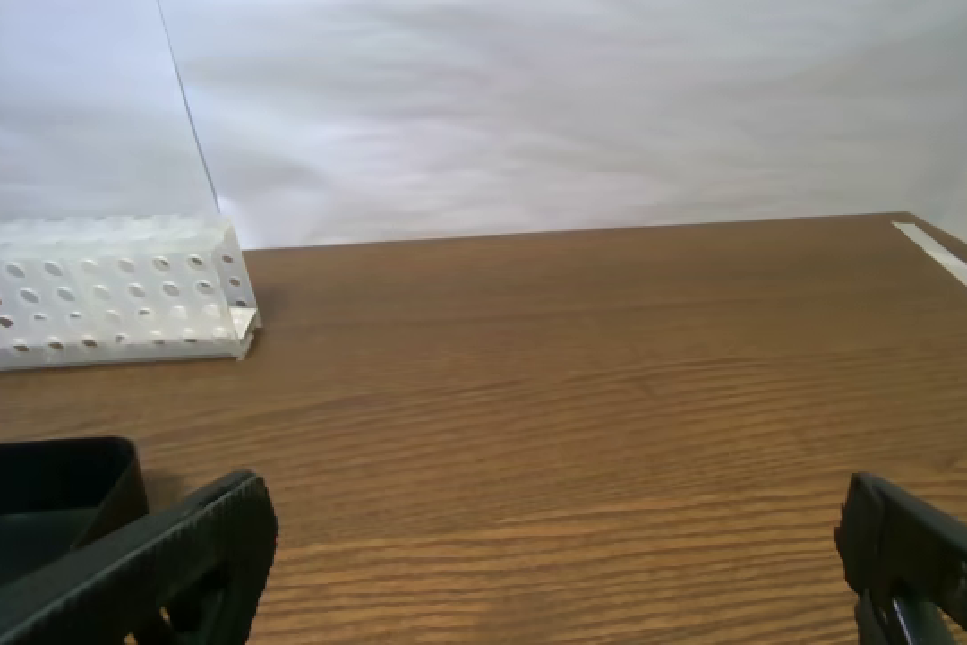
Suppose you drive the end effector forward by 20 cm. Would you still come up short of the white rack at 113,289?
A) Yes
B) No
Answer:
A
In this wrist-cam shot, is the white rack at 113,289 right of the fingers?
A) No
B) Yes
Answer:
A
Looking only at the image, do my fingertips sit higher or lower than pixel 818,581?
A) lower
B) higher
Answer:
B
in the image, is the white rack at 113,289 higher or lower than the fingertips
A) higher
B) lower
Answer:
A
